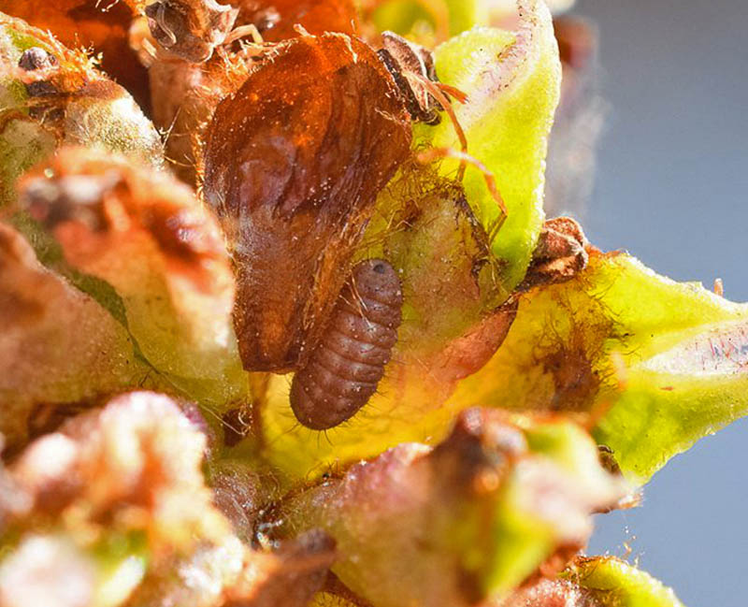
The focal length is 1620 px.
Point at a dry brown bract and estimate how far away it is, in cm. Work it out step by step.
Pixel: (300, 185)
Edges: (261, 368), (331, 34)
Span in the image = sqrt((331 - 261)^2 + (368 - 34)^2) = 341 px
True span ≈ 1.1 cm
Depth = focal length * true span / span in the image = 1620 * 1.1 / 341 = 5.2 cm
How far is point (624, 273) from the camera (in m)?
0.059
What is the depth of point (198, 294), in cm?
4.7
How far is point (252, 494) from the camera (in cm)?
5.4
